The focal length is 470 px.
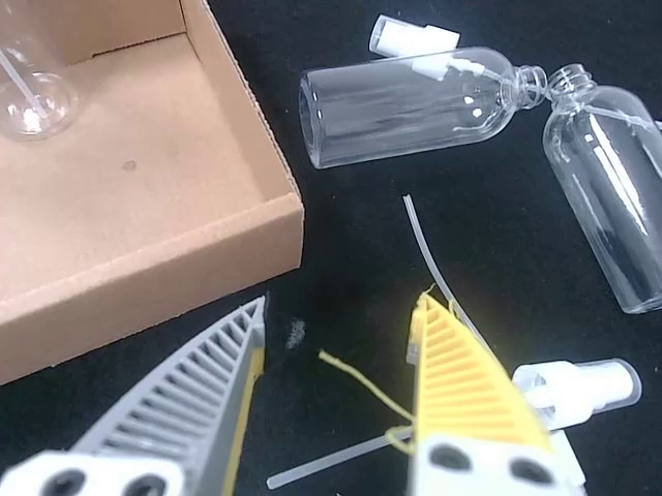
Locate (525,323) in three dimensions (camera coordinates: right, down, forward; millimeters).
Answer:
(90, 36, 204)

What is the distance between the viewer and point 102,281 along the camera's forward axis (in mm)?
140

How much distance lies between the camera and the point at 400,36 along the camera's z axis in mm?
267

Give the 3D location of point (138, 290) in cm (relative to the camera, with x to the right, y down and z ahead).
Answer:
(-6.0, 1.6, 15.6)

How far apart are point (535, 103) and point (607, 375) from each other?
0.127 meters

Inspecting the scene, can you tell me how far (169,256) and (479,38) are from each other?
0.793ft

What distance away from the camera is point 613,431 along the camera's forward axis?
0.608ft

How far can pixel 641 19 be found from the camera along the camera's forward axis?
0.998ft

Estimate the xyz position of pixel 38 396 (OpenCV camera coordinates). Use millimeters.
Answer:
(-108, 60, 183)

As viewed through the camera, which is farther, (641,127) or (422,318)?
(641,127)

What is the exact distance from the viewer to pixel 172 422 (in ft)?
0.284

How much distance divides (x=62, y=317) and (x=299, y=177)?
124 millimetres

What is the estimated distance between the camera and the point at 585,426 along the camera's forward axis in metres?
0.186

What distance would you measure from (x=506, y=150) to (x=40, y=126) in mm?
238

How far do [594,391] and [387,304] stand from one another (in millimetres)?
83

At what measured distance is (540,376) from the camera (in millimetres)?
177

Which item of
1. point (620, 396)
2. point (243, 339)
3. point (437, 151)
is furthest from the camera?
point (437, 151)

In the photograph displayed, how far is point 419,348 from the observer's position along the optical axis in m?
0.113

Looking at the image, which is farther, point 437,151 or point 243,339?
point 437,151

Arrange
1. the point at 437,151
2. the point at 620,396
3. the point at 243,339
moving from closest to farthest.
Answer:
the point at 243,339 → the point at 620,396 → the point at 437,151

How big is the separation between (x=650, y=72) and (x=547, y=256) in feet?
0.512

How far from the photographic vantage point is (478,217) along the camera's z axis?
229mm
